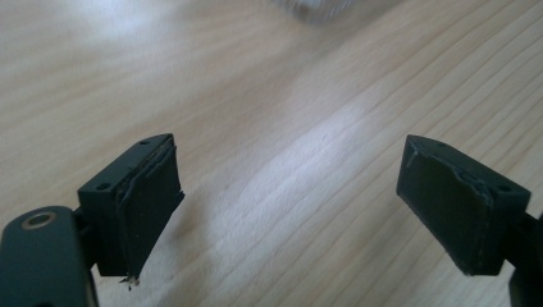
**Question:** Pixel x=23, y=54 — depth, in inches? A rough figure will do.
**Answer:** Roughly 6 inches.

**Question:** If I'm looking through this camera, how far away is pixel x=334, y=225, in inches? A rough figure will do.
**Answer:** Roughly 5 inches.

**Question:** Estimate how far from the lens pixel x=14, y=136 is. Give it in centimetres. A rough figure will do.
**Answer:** Roughly 13 centimetres.

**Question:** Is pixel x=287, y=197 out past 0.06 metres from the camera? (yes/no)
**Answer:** Yes.

